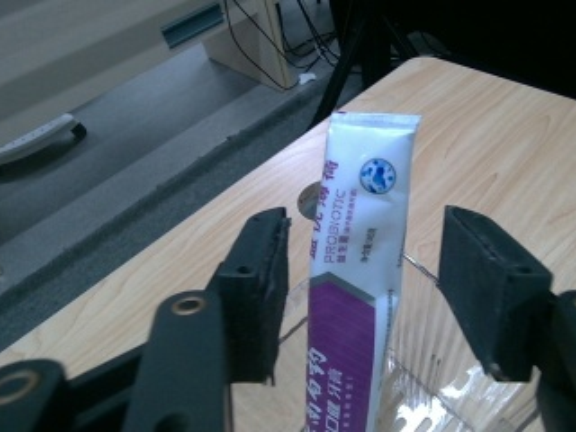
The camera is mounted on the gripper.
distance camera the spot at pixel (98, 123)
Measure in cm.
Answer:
173.5 cm
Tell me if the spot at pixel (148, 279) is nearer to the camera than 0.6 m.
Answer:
yes
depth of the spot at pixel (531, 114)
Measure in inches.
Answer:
14.0 in
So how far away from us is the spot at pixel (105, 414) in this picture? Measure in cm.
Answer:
6.3 cm
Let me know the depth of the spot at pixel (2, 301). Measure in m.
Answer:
1.187 m
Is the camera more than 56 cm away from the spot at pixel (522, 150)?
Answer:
no
